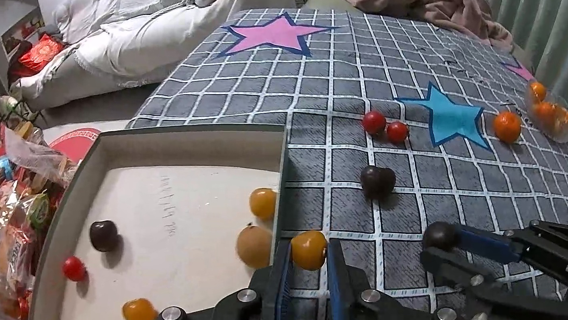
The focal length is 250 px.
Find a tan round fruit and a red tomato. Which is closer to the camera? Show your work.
Tan round fruit: pixel (254, 240), depth ≈ 14.3 cm
Red tomato: pixel (372, 122), depth ≈ 22.2 cm
Compare the depths: 14.3 < 22.2
Closer to the camera: tan round fruit
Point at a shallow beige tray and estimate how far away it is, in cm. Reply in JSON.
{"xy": [174, 189], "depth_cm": 18.6}
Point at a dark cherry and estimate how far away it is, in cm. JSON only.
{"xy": [105, 238], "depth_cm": 13.9}
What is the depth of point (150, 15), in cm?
88.5
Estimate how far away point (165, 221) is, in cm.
16.9
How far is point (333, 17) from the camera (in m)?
0.440
